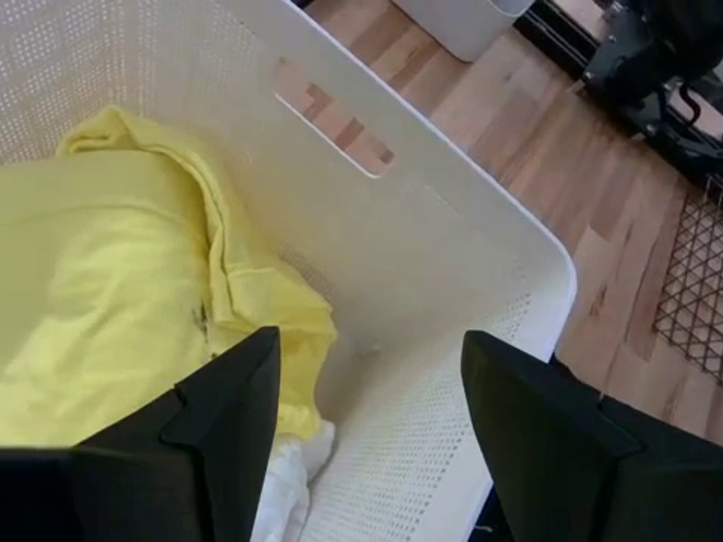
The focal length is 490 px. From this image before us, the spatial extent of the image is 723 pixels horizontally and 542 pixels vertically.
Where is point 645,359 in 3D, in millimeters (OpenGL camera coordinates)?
(313, -98, -556)

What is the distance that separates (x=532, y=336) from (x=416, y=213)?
91 millimetres

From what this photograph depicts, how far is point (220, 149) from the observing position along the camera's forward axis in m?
0.324

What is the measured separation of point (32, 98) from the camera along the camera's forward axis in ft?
0.863

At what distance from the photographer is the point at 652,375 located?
55.2 cm

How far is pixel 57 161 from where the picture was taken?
0.806 feet

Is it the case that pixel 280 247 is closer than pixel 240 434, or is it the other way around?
pixel 240 434

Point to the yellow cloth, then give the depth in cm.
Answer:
(103, 286), 22.0 cm

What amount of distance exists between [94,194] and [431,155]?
0.172 m

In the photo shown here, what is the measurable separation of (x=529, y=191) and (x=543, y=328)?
1.257 ft

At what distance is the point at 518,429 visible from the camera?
82 millimetres

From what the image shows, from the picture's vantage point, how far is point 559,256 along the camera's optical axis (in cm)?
24.4

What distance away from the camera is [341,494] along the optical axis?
26.9 centimetres

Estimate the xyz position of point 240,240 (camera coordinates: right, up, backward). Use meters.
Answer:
(-0.069, 0.017, -0.271)

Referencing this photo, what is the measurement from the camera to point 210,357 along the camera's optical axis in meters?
0.243

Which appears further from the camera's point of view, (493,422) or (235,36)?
(235,36)

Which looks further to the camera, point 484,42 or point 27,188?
point 484,42

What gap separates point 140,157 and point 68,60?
7.4cm
